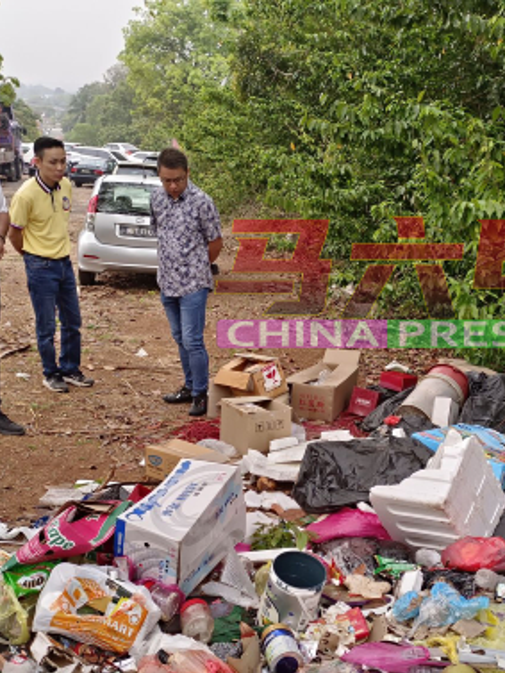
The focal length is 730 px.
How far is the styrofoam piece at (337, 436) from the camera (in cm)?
489.1
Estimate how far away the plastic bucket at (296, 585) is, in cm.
304.5
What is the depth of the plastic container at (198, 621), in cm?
293.2
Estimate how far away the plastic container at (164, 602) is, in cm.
296.1
